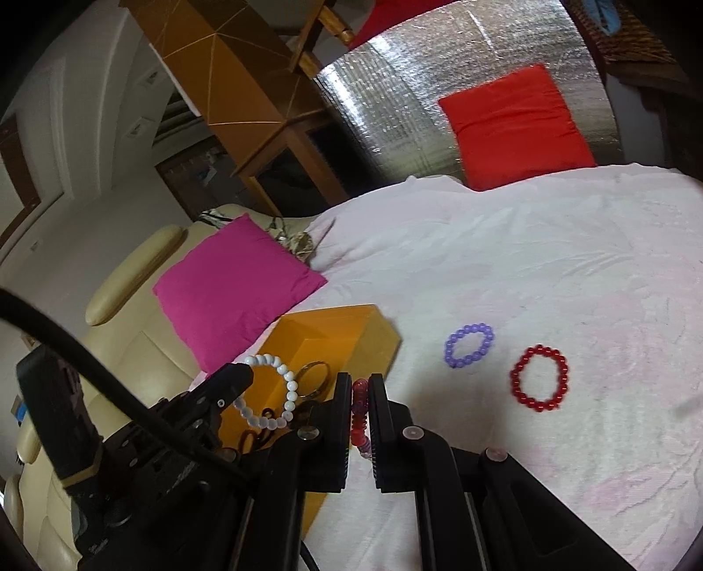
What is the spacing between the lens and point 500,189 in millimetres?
501

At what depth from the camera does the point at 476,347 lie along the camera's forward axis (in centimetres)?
26.0

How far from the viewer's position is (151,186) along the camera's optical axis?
10.236 ft

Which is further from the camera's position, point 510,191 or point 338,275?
point 338,275

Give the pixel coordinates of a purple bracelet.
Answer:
(469, 345)

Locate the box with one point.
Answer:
(325,334)

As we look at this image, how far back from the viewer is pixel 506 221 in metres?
0.40

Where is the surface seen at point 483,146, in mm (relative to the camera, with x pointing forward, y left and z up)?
(601, -363, 463)

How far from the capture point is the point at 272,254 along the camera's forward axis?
0.66 meters

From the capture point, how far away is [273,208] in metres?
1.11

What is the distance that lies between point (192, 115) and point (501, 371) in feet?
16.19

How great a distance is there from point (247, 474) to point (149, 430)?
1.38 inches

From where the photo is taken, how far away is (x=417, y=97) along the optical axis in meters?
0.70

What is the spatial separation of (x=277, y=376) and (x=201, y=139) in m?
5.34

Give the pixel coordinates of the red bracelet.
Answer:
(539,378)

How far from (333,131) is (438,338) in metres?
0.99

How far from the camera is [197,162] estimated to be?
366.8 cm

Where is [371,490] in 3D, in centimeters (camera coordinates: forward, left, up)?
(20.6, -1.4, -16.3)

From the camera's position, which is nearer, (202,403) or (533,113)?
(202,403)

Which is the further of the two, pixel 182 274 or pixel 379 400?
pixel 182 274
